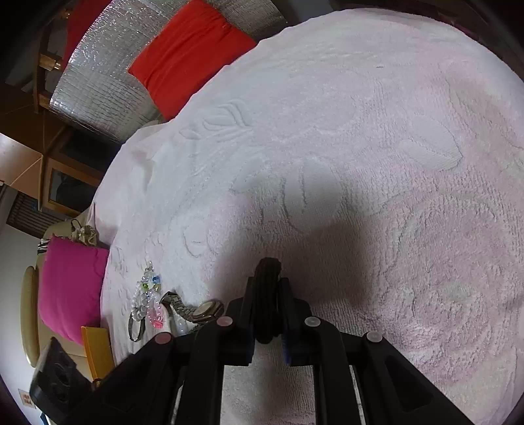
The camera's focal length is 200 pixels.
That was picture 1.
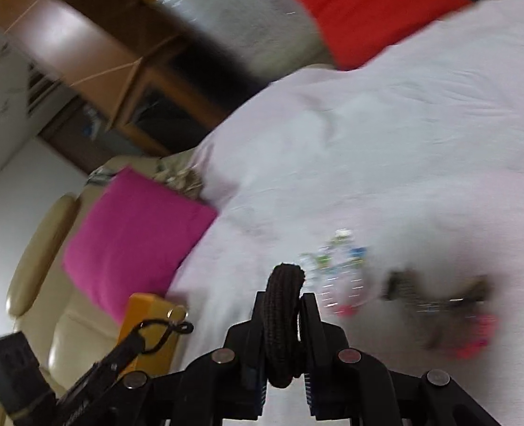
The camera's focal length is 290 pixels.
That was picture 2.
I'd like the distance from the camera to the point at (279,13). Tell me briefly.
The point at (279,13) sits about 0.811m away.
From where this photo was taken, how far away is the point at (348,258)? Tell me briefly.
That's 0.263m.
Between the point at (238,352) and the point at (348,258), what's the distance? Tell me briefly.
Roughly 0.203m.
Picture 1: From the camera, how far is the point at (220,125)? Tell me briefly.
Somewhere near 0.239m.
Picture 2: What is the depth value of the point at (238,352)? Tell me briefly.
Looks like 0.080m.
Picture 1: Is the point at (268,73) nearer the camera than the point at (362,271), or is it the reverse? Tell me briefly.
the point at (362,271)
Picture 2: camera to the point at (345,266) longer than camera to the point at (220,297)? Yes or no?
No
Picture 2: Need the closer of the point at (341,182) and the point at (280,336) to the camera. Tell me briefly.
The nearer one is the point at (280,336).
